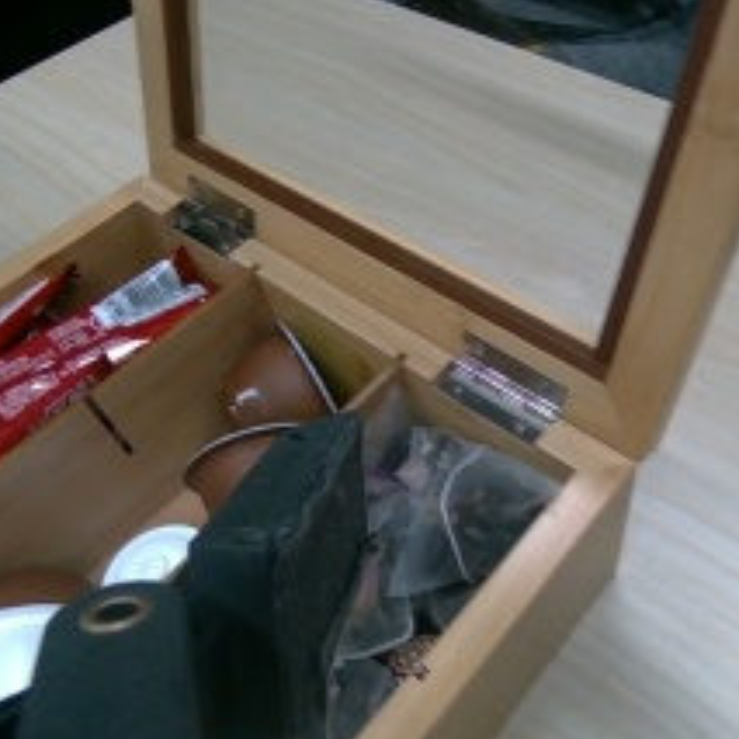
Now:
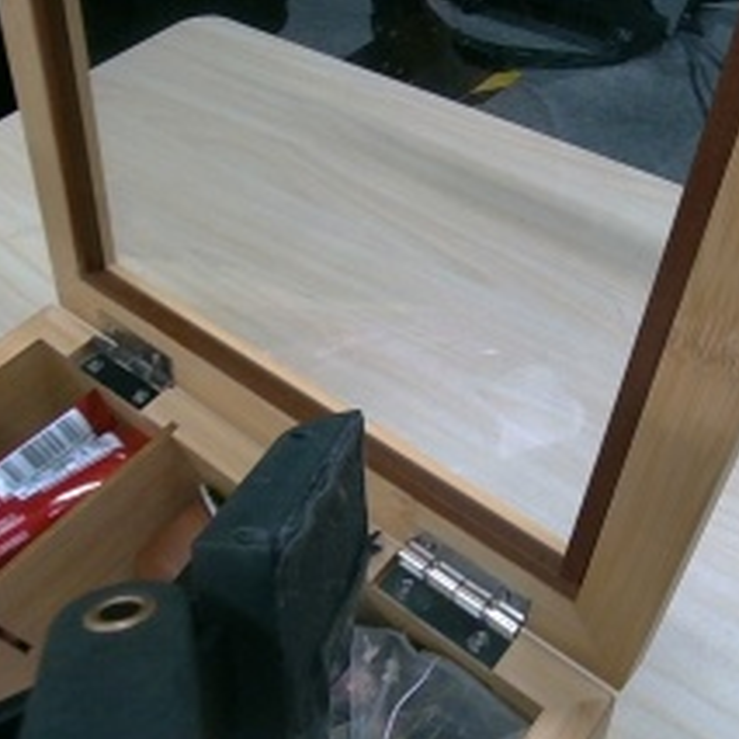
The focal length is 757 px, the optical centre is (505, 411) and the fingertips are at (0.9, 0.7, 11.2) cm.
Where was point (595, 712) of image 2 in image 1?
[619, 475]
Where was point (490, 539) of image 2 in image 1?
[535, 337]
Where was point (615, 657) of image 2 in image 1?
[636, 432]
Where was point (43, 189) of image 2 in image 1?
[147, 69]
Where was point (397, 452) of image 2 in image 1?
[456, 275]
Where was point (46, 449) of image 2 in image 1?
[143, 291]
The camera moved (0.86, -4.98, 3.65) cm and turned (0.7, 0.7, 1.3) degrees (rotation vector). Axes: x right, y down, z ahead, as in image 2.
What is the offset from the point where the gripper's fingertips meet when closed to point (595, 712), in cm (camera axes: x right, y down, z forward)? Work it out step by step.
Match in image 1: (619, 475)
Lens distortion: small
With the camera's turn undone = (619, 475) rotated by (-0.7, -0.7, -1.3) degrees = (611, 482)
Disparity in y = 482 - 712 = -230 px
Pixels from centre = 482 - 411 = 71 px
Depth = (focal length * move down - pixels from centre * move ahead) / disparity = (757 * (-4.98) - 71 * 3.65) / (-230) = (-3769.86 - 259.15) / (-230) = -4029.01 / (-230) = 17.5 cm
Right of the camera = (x - centre x) * depth / focal length = (595 - 505) * 17.5 / 757 = 2.1 cm
Down from the camera = (y - centre y) * depth / focal length = (712 - 411) * 17.5 / 757 = 7.0 cm
From the fingertips = (right, down, depth) - fingertips = (2.1, 7.0, 17.5) - (0.9, 0.7, 11.2) = (1.2, 6.3, 6.3) cm
If I closed now, would that point be between the fingertips? no
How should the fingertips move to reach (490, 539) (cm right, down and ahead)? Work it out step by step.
Match in image 1: (535, 337)
Lens distortion: small
With the camera's turn undone = (535, 337) rotated by (-0.7, -0.7, -1.3) degrees = (524, 346)
Disparity in y = 346 - 539 = -193 px
Pixels from centre = 346 - 411 = -65 px
Depth = (focal length * move down - pixels from centre * move ahead) / disparity = (757 * (-4.98) - (-65) * 3.65) / (-193) = (-3769.86 - (-237.25)) / (-193) = -3532.61 / (-193) = 18.3 cm
Right of the camera = (x - centre x) * depth / focal length = (490 - 505) * 18.3 / 757 = -0.4 cm
Down from the camera = (y - centre y) * depth / focal length = (539 - 411) * 18.3 / 757 = 3.1 cm
From the fingertips = (right, down, depth) - fingertips = (-0.4, 3.1, 18.3) - (0.9, 0.7, 11.2) = (-1.3, 2.4, 7.1) cm
If I closed now, would that point be between the fingertips? no
